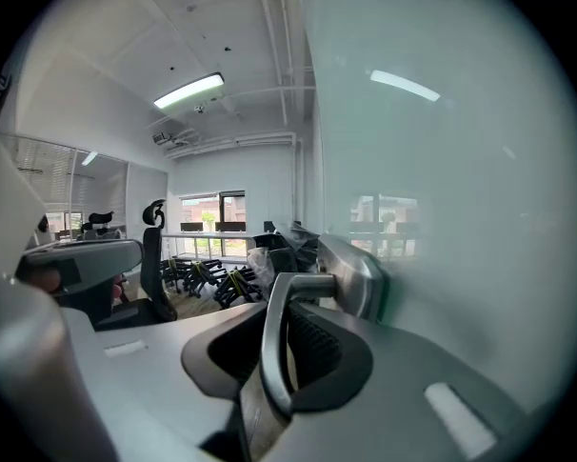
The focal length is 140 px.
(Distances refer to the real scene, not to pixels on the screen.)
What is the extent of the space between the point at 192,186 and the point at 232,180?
123.2 cm

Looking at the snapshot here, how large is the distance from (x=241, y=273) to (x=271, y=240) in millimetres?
669

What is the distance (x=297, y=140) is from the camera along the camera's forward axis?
3.002 metres

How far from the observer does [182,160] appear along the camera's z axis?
328.8 centimetres

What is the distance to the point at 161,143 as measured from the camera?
8.527 feet

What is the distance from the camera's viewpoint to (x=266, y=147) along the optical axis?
313.4cm

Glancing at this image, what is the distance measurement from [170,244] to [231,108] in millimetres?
3809

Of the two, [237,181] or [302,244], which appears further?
[237,181]

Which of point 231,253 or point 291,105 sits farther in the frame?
point 231,253

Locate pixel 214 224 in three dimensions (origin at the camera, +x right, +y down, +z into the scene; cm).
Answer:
(-198.6, -18.7, 361.0)

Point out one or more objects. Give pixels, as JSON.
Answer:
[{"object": "lever", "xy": [274, 336]}, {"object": "plate", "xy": [355, 273]}]

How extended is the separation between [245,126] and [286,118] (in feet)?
3.827

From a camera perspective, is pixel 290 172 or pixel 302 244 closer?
pixel 302 244

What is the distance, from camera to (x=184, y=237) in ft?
10.234

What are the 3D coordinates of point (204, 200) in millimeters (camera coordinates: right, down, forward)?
(-2309, -851, 3569)

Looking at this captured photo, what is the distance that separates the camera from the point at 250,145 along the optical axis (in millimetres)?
3075

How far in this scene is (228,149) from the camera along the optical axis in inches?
125.46

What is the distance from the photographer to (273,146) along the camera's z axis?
3.120m
